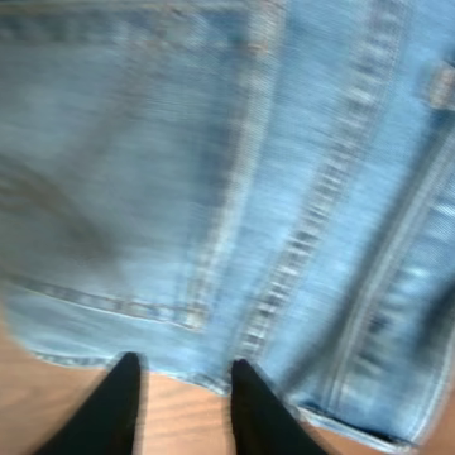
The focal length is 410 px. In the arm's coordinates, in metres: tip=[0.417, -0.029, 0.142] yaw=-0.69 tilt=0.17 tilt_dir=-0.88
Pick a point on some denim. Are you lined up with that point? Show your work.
Denim: pixel (264, 172)
Going straight down, the gripper lands at: (143, 175)
Error right in the image ≈ 0.065 m
Error up in the image ≈ -0.001 m
Image right, in the arm's axes = (cos(yaw), sin(yaw)) = (cos(-0.69), sin(-0.69)) = (0.771, -0.637)
Image up, in the arm's axes = (-sin(yaw), cos(yaw)) = (0.637, 0.771)
Move = error right * image right + error up * image up = 0.065 * (0.771, -0.637) + (-0.001) * (0.637, 0.771) = (0.049, -0.042) m
Target = tip + move = (0.417, -0.029) + (0.049, -0.042) = (0.466, -0.071) m
Distance to move = sqrt(0.049^2 + (-0.042)^2) = 0.065 m
Lined up (within 0.02 m)? 0.065 >= 0.02, so no
